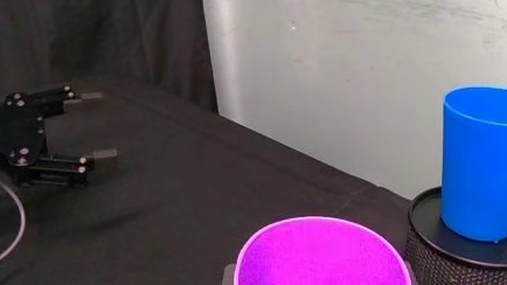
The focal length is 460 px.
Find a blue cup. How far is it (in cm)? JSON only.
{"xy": [499, 129], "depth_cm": 24.0}
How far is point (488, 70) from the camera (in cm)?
67.0
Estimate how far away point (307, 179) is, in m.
0.525
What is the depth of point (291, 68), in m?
0.955
